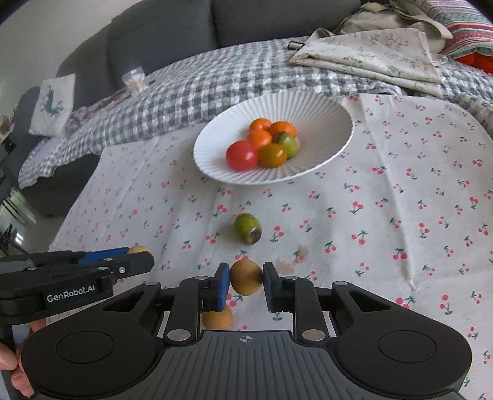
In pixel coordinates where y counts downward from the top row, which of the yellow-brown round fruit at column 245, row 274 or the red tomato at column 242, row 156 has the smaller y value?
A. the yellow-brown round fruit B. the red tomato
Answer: B. the red tomato
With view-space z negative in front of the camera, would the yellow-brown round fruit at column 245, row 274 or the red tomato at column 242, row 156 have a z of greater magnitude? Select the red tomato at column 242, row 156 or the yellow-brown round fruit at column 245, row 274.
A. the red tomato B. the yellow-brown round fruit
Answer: A. the red tomato
